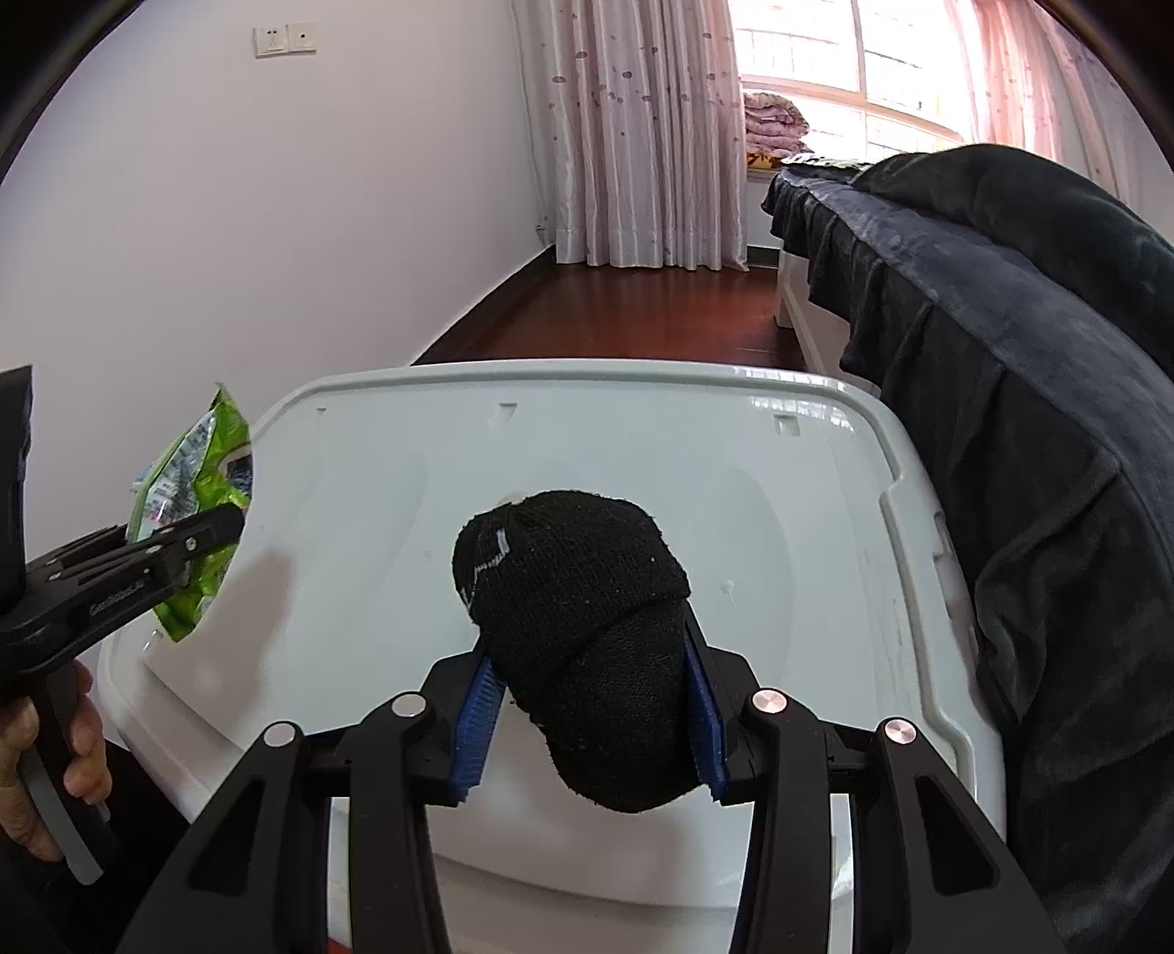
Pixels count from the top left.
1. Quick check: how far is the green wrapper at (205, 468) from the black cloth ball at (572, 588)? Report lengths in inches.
Roughly 7.5 in.
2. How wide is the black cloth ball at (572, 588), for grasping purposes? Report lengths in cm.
The black cloth ball at (572, 588): about 4.2 cm.
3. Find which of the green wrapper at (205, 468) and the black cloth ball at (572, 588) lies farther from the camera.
the green wrapper
